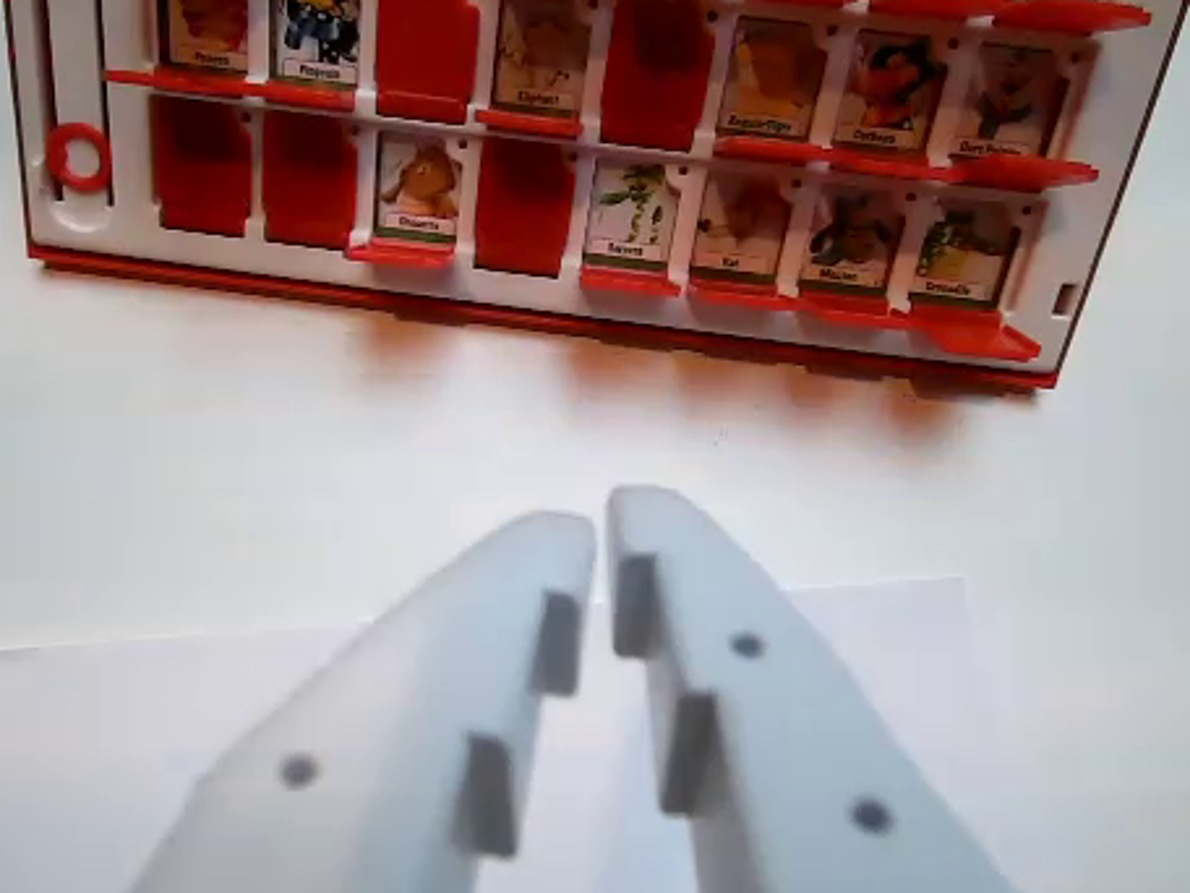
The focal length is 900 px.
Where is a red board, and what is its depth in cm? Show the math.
Pixel: (56, 66)
Opposite edges: (16, 110), (1149, 110)
Size in pixels = 1149 − 16 = 1133 px
True size ≈ 30.5 cm
Depth = focal length × true size / size in pixels = 900 × 30.5 / 1133 = 24.2 cm
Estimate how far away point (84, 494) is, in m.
0.252
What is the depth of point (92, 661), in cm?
23.3
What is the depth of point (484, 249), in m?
0.267
